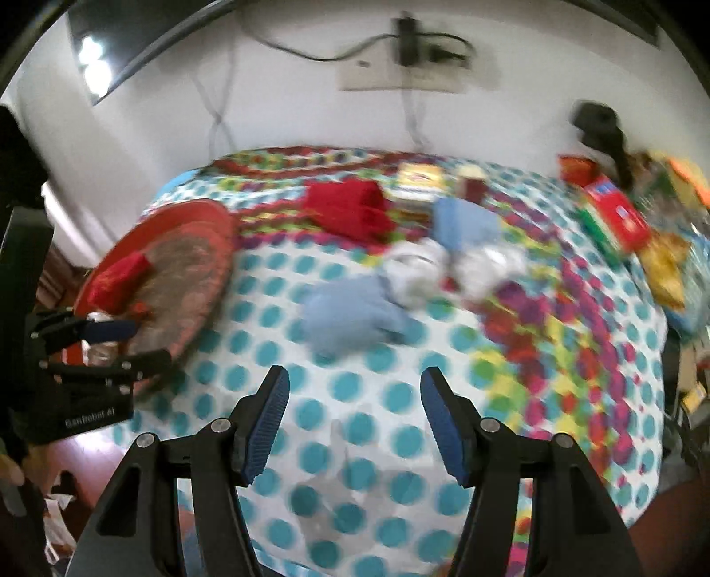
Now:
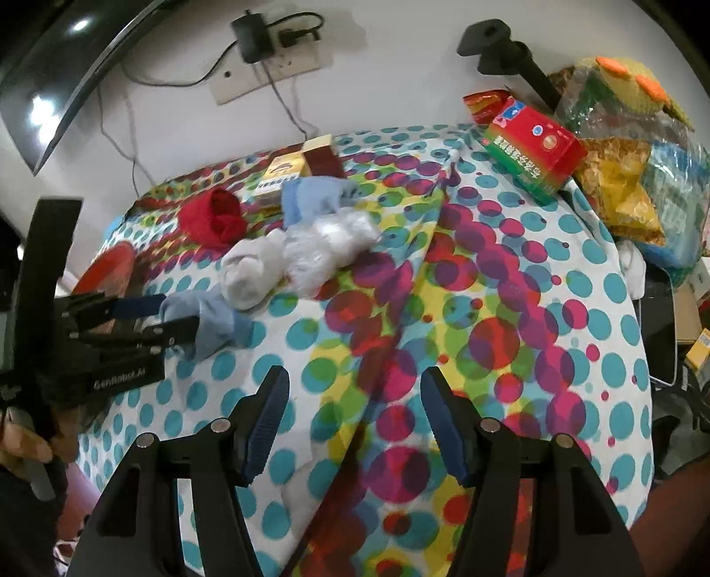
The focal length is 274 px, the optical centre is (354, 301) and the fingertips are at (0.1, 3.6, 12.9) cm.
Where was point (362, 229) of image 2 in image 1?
[515, 262]
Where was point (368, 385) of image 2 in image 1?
[527, 384]
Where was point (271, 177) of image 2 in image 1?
[410, 183]
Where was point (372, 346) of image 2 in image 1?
[528, 355]
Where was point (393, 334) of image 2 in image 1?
[537, 348]
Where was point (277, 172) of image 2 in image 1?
[415, 181]
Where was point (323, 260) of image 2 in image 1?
[489, 281]
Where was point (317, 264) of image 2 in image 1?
[485, 283]
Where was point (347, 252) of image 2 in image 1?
[504, 279]
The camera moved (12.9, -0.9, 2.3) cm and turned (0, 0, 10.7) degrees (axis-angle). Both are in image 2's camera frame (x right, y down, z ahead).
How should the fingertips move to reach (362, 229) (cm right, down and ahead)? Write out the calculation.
Match in image 1: (515, 262)
Lens distortion: too large to triangulate
Depth by eye ≈ 18.2 cm
Right of the camera = (x - centre x) × depth / focal length = (362 - 354) × 18.2 / 274 = 0.5 cm
Down from the camera = (y - centre y) × depth / focal length = (229 - 301) × 18.2 / 274 = -4.8 cm
From the fingertips = (right, down, depth) - fingertips = (0.5, -4.8, 18.2) - (0.1, 3.6, 12.9) = (0.4, -8.4, 5.3) cm
Would closing now pinch that exact spot? no
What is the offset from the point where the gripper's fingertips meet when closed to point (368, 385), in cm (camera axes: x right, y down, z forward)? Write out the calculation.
Match in image 1: (527, 384)
Lens distortion: too large to triangulate
Depth by eye ≈ 14.3 cm
Right of the camera = (x - centre x) × depth / focal length = (368 - 354) × 14.3 / 274 = 0.7 cm
Down from the camera = (y - centre y) × depth / focal length = (385 - 301) × 14.3 / 274 = 4.4 cm
From the fingertips = (right, down, depth) - fingertips = (0.7, 4.4, 14.3) - (0.1, 3.6, 12.9) = (0.6, 0.8, 1.4) cm
Would closing now pinch that exact spot? maybe
